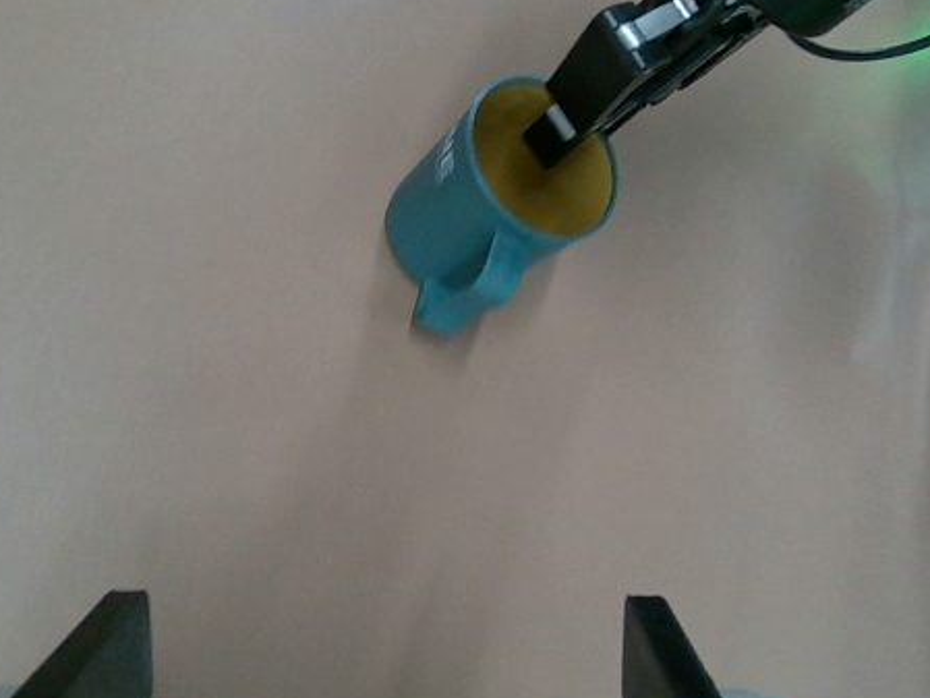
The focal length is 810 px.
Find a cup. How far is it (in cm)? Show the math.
Position in the image: (477, 214)
Endpoints: (429, 154), (541, 258)
Span in pixels = √((541 − 429)² + (258 − 154)²) = 153 px
Actual span ≈ 7.2 cm
Distance = focal length × actual span ÷ span in pixels = 810 × 7.2 ÷ 153 = 38.1 cm
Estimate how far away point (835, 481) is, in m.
0.519
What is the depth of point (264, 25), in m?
0.424
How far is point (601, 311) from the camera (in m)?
0.472
